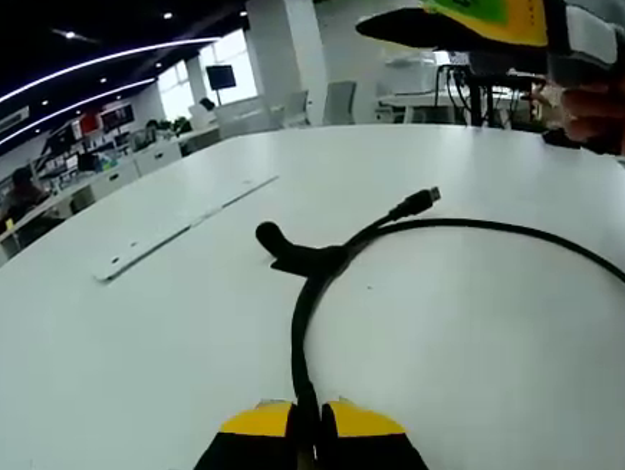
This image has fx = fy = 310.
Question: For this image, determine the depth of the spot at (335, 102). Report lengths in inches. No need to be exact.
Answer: It's 84in away.

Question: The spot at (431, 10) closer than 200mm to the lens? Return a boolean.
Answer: True

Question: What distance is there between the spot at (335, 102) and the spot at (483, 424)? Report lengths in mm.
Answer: Estimated: 2304mm.

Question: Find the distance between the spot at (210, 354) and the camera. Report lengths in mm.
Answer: Roughly 161mm from the viewpoint.

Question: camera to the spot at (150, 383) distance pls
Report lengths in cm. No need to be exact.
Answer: That's 14cm.

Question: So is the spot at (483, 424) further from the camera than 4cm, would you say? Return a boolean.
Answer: True

